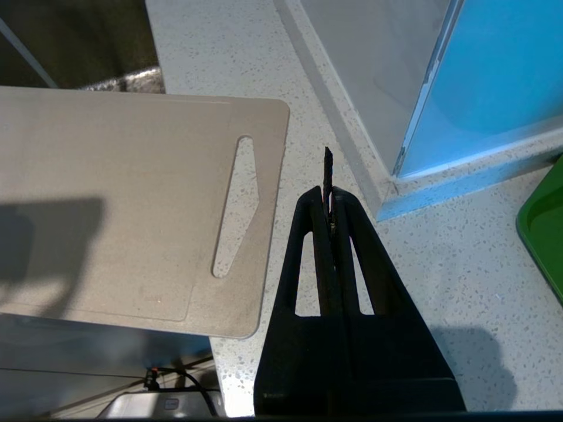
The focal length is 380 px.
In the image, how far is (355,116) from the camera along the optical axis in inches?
13.98

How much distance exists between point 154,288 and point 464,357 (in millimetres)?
267

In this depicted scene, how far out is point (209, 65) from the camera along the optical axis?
45.4cm

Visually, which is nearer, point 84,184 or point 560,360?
point 560,360

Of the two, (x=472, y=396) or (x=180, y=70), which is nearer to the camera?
(x=472, y=396)

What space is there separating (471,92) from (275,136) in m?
0.204

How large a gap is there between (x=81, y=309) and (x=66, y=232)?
0.259 ft

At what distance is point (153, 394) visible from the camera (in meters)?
0.845

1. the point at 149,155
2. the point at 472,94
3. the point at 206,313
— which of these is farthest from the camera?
the point at 149,155

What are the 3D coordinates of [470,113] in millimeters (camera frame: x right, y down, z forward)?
(135, -70, 268)

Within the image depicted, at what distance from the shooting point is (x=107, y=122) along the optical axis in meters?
0.419

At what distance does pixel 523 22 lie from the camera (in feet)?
0.661

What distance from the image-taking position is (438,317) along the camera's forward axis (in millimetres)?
314

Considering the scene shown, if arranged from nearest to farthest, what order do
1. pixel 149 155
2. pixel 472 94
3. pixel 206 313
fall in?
pixel 472 94
pixel 206 313
pixel 149 155

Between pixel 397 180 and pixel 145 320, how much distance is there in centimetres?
24.7

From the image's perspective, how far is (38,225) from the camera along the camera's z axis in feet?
1.216

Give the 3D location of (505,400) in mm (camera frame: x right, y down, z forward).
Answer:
(171, 145, 284)

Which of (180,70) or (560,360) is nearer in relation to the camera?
(560,360)

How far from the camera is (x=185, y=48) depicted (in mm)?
471

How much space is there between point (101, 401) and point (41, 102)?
0.888m

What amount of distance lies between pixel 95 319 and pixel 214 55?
0.322 meters

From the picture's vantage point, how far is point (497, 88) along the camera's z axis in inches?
9.77

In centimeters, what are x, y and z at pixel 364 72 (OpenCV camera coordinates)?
(6.8, -11.3, 31.0)
